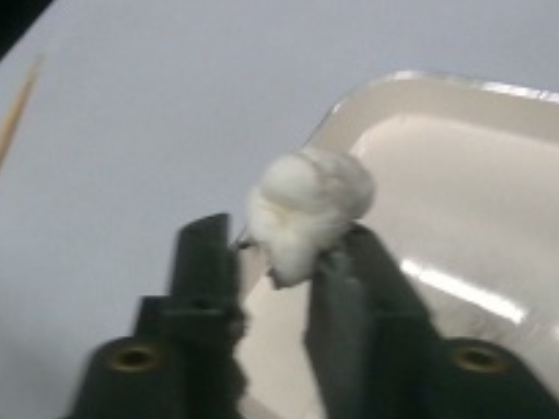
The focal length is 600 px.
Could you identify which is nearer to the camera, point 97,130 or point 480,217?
point 480,217

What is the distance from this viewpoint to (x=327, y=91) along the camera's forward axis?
0.956 feet

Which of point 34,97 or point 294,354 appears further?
point 34,97

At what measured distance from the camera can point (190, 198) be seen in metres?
0.286

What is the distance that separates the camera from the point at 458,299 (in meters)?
0.207

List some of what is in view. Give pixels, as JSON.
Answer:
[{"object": "white marshmallow", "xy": [311, 214]}]

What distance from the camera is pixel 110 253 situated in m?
0.285

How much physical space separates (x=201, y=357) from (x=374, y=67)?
23.4cm

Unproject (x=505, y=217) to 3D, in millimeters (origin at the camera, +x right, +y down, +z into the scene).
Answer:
(78, 3, 218)

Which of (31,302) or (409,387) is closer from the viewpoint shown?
(409,387)

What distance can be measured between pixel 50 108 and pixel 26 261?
123 mm

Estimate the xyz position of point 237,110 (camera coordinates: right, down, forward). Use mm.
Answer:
(-23, -51, 309)

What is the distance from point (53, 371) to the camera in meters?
0.257

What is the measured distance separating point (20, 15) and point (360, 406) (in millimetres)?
604

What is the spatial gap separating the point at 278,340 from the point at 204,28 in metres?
0.217

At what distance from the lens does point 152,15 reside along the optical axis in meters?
0.398

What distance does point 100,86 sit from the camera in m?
0.375

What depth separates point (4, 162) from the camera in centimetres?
36.9
